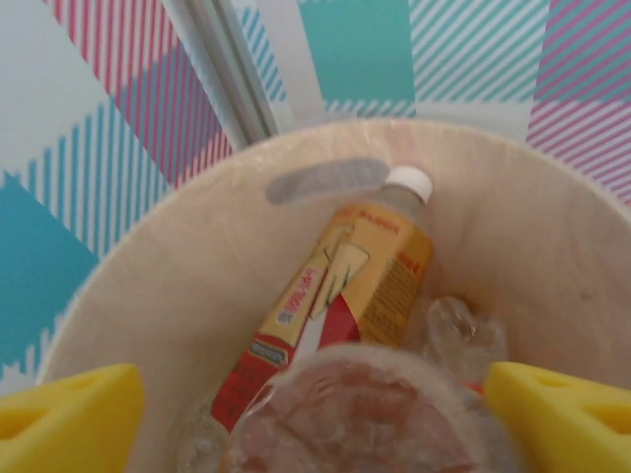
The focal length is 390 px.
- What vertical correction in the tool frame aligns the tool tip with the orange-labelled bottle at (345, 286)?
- down 3.4 cm
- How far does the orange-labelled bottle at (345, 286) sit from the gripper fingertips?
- 10.2 cm
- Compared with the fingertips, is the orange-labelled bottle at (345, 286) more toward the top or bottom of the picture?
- top
